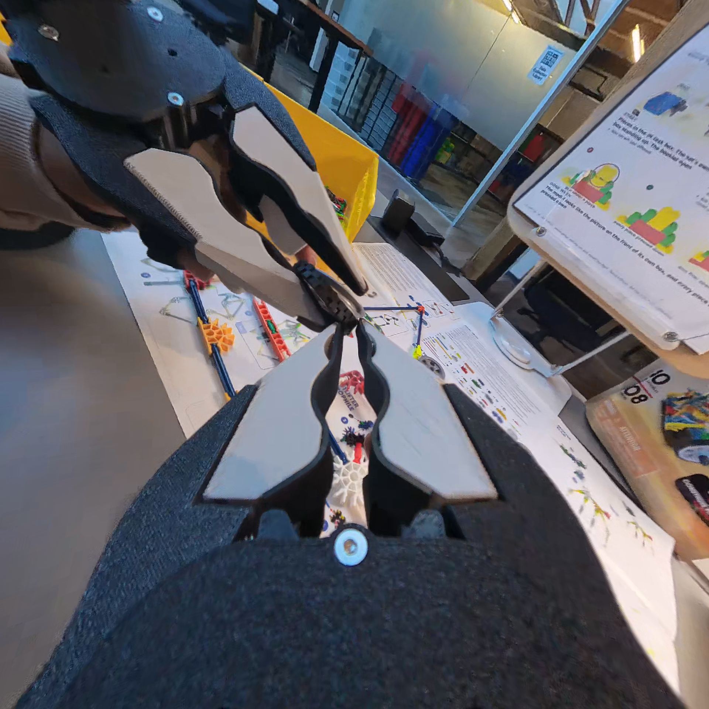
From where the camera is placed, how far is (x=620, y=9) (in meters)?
2.606

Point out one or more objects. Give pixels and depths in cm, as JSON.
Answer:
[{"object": "stand", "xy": [613, 192], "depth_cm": 37.4}, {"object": "wheel", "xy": [326, 295], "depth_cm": 13.5}]

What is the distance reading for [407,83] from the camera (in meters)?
4.150

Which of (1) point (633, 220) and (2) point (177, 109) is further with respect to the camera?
(1) point (633, 220)

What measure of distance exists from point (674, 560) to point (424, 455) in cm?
50.7

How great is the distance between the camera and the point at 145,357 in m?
0.209

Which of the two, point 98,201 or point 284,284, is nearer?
point 284,284

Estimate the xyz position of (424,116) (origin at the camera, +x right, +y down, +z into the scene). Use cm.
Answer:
(98.3, -334.9, 418.0)

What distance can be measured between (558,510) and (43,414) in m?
0.235

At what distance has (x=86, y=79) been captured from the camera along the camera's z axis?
0.113 m

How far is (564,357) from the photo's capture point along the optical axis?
272.7 cm

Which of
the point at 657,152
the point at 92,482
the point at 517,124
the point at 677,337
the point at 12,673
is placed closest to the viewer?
the point at 12,673

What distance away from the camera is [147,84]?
12.2cm

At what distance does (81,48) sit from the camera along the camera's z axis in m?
0.115

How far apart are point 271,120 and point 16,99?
118 mm

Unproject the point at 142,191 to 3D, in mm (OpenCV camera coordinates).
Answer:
(-83, -64, 117)

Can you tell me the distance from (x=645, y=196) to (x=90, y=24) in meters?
0.520

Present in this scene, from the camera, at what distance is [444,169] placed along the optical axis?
494.4 cm
